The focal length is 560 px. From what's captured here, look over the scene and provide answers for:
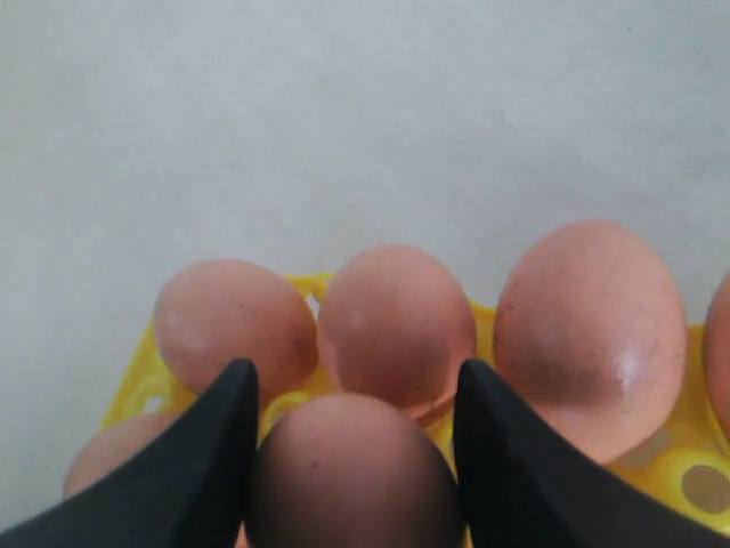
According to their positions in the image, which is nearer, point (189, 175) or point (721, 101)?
point (721, 101)

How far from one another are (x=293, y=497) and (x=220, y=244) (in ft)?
0.624

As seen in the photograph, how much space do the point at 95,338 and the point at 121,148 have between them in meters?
0.132

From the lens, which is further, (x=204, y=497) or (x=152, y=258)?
(x=152, y=258)

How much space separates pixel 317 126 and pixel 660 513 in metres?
0.255

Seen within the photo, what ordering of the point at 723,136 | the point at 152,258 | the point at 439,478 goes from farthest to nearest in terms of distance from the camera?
1. the point at 152,258
2. the point at 723,136
3. the point at 439,478

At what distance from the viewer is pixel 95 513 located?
6.6 centimetres

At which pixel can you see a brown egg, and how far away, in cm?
[348,474], 9.3 cm

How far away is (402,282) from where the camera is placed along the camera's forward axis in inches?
5.41

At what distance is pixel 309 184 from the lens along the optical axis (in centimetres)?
27.3

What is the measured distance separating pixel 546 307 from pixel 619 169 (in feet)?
0.405

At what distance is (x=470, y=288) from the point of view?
0.214 m

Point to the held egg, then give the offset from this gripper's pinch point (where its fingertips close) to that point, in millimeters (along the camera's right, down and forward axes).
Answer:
(394,320), offset (8, -15, 14)

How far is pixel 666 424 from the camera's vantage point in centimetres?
12.5

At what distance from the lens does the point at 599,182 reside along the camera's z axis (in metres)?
0.222

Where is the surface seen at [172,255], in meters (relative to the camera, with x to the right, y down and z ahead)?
(-0.093, 0.002, 0.275)

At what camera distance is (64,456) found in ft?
0.752

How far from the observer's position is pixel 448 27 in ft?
1.006

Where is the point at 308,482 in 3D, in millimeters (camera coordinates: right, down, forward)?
(-9, 38, 93)
